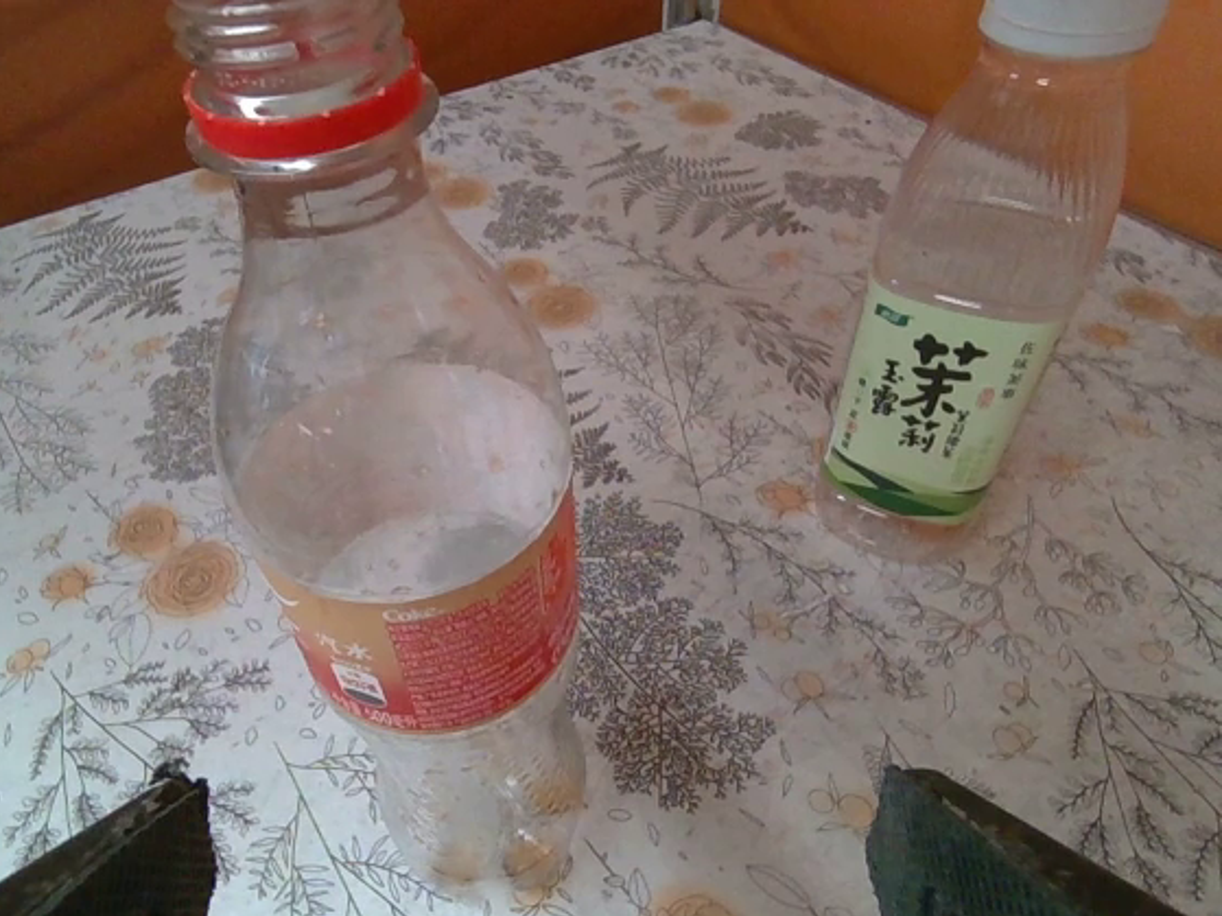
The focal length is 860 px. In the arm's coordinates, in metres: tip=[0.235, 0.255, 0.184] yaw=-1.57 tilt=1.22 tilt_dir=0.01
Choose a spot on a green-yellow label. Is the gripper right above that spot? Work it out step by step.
Green-yellow label: at (932, 405)
Where the gripper would land: below the picture
Error right in the picture ≈ 0.127 m
Error up in the picture ≈ 0.177 m
Picture right, in the arm's axes = (cos(yaw), sin(yaw)) = (cos(-1.57), sin(-1.57)) = (0.001, -1.000)
Picture up, in the arm's axes = (-sin(yaw), cos(yaw)) = (1.000, 0.001)
Move = error right × picture right + error up × picture up = 0.127 × (0.001, -1.000) + 0.177 × (1.000, 0.001) = (0.177, -0.127) m
New position = tip + move = (0.235, 0.255) + (0.177, -0.127) = (0.412, 0.128) m
Distance to move = √(0.177² + (-0.127)²) = 0.218 m
Lined up (within 0.02 m)? 0.218 ≥ 0.02, so no
